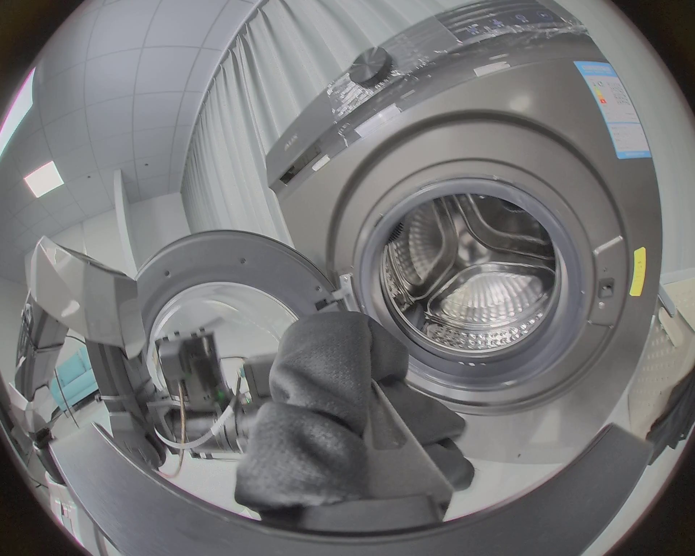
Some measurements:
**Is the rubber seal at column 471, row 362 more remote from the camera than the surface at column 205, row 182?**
no

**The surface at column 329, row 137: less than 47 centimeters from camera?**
yes

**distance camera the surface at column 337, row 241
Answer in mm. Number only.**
326

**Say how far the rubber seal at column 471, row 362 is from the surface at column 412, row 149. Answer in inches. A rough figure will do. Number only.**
14

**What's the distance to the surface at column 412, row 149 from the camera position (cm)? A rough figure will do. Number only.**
19

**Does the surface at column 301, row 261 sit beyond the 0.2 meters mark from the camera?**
yes

